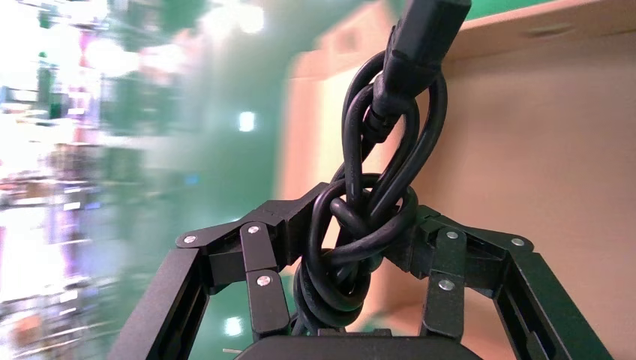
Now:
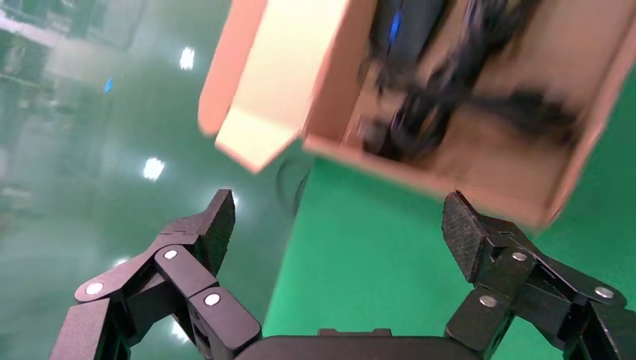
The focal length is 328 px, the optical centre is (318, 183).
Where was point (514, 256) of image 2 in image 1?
on the gripper
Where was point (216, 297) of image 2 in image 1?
on the gripper
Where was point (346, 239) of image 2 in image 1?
out of view
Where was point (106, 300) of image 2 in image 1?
on the gripper
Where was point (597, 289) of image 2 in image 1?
on the gripper
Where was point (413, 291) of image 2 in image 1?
out of view
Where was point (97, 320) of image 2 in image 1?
on the gripper
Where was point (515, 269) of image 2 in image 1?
on the gripper
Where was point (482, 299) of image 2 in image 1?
on the gripper
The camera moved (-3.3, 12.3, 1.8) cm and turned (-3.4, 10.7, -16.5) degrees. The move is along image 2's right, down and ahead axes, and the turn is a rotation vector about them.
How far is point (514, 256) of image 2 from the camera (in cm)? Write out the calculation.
Match in image 1: it moves with the camera, so can't triangulate
Estimated depth ≈ 10.6 cm
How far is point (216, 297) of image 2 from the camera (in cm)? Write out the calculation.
Match in image 1: it moves with the camera, so can't triangulate
Estimated depth ≈ 8.8 cm
